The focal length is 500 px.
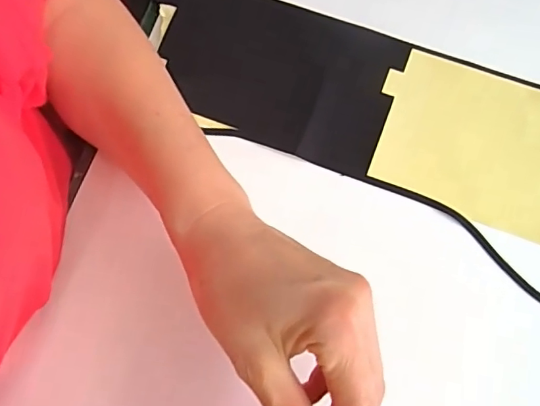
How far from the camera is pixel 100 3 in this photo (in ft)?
1.042

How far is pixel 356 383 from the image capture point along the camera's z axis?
21.1 centimetres

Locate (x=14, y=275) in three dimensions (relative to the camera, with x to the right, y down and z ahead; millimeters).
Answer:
(-123, 35, 247)

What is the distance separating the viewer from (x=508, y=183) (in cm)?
32.5

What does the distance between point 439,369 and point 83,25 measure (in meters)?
0.315

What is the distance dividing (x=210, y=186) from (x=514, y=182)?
20.5 cm

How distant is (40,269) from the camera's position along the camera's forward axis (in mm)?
274

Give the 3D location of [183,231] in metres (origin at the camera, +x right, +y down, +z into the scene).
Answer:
(-0.042, 0.014, 0.248)

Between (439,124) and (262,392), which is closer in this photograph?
(262,392)

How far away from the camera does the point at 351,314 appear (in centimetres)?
21.0

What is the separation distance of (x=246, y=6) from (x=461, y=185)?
200 millimetres

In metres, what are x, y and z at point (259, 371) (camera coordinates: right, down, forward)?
(-0.005, 0.076, 0.225)

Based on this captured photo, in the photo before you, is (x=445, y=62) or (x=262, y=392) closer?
(x=262, y=392)

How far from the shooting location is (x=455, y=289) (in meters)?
0.323

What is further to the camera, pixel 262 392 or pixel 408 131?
pixel 408 131

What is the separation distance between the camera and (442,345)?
330 mm

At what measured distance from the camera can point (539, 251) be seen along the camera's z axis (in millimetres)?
312

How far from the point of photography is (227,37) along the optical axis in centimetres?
35.8

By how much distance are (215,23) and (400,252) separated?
20.9 centimetres

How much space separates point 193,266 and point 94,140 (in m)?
0.131

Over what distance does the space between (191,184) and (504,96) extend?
9.08 inches
